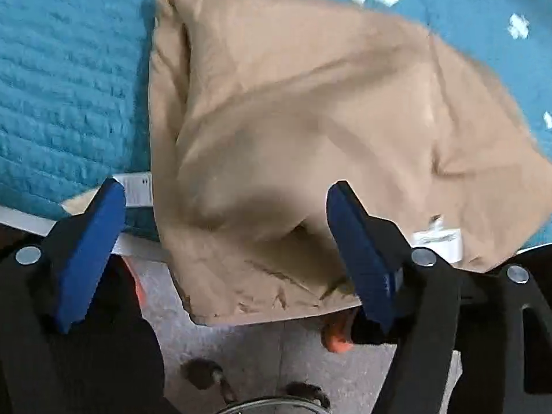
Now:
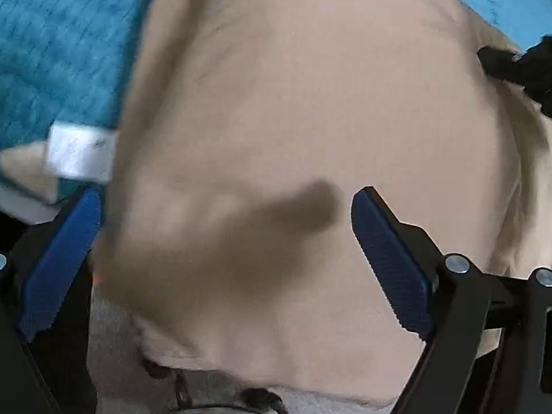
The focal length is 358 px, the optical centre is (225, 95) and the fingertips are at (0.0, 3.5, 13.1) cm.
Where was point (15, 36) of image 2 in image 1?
[60, 123]
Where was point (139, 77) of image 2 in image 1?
[153, 138]
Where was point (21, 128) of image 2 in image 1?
[77, 184]
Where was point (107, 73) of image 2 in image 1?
[128, 139]
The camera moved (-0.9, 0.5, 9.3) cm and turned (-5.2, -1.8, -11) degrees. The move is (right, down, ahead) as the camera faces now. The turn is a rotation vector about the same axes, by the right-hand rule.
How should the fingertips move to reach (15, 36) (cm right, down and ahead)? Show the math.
Same point in image 1: (60, 123)
Lens distortion: too large to triangulate
Depth: about 15.6 cm
Right of the camera: about -10.6 cm
Down from the camera: about -2.9 cm
Offset = (right, down, depth) - fingertips = (-10.6, -2.9, 15.6) - (0.0, 3.5, 13.1) = (-10.6, -6.4, 2.5) cm
Between the fingers? no
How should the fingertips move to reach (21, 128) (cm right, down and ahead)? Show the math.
Same point in image 1: (77, 184)
Lens distortion: too large to triangulate
Depth: about 15.0 cm
Right of the camera: about -9.7 cm
Down from the camera: about 1.6 cm
Offset = (right, down, depth) - fingertips = (-9.7, 1.6, 15.0) - (0.0, 3.5, 13.1) = (-9.7, -1.9, 1.9) cm
Between the fingers? no
